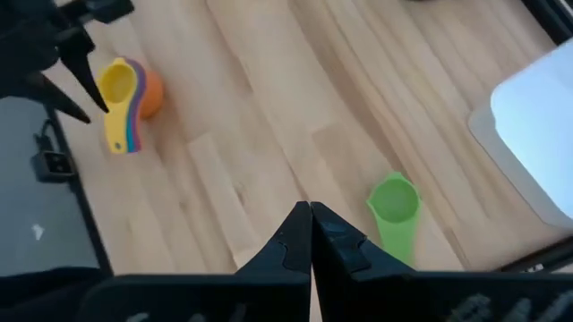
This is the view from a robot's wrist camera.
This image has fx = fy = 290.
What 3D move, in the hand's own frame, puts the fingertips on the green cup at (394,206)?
Move the gripper 134 mm right, 133 mm down and 243 mm forward.
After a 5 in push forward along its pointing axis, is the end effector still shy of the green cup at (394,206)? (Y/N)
Y
